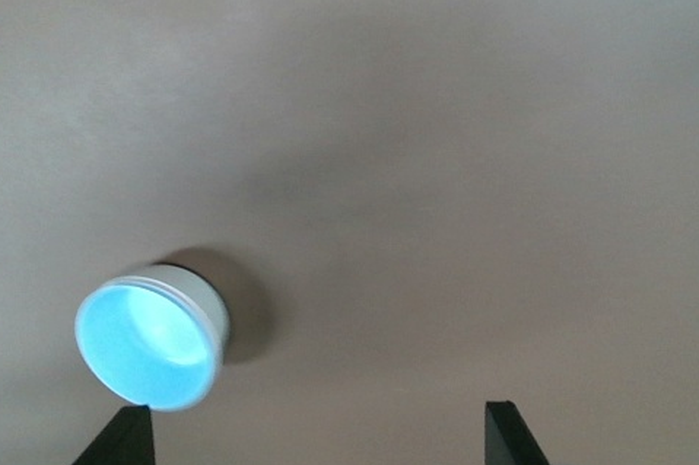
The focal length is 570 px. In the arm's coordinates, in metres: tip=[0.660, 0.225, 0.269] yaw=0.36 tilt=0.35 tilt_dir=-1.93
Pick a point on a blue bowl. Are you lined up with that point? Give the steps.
Blue bowl: pixel (146, 349)
Spot straight below the gripper: (426, 148)
Gap right in the picture ≈ -0.242 m
Gap up in the picture ≈ -0.189 m
Picture right, in the arm's axes = (cos(yaw), sin(yaw)) = (cos(0.36), sin(0.36)) = (0.936, 0.352)
Picture up, in the arm's axes = (-sin(yaw), cos(yaw)) = (-0.352, 0.936)
Move = gap right × picture right + gap up × picture up = -0.242 × (0.936, 0.352) + (-0.189) × (-0.352, 0.936) = (-0.160, -0.262) m
New position = tip + move = (0.660, 0.225) + (-0.160, -0.262) = (0.500, -0.037) m
Distance to move = √((-0.160)² + (-0.262)²) = 0.307 m
Lined up (within 0.02 m)? 0.307 ≥ 0.02, so no
